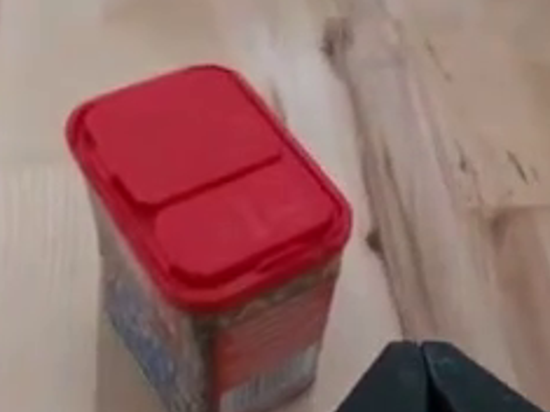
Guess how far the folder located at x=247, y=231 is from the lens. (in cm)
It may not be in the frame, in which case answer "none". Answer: none
Please give distance of the surface at x=296, y=221 from the surface at x=441, y=40. (in cm) Answer: It comes to 20.8 centimeters.
Using depth, how far is the surface at x=286, y=331 from the surface at x=216, y=232 (cm)? Answer: Straight line: 3.7 centimeters.
Give a pixel on a red jar, and its distance along the optical axis in cm. It may not be in the frame, in which case answer "none". Answer: x=207, y=251, 16.3 centimeters
